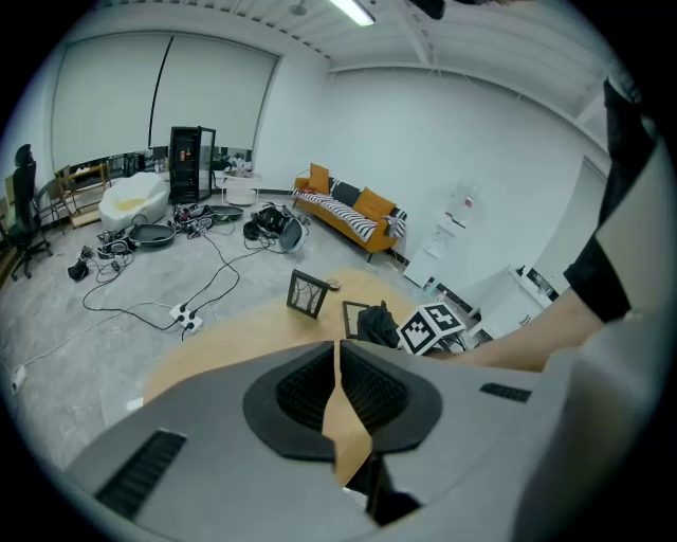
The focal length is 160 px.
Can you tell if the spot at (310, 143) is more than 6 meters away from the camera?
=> No
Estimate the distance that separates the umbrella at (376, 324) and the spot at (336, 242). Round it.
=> Roughly 1.8 meters.
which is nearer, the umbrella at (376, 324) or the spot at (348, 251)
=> The nearer one is the umbrella at (376, 324).
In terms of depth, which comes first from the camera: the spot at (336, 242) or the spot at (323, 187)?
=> The spot at (336, 242) is in front.
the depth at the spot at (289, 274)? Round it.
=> That's 1.3 meters.
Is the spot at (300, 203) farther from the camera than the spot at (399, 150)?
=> Yes
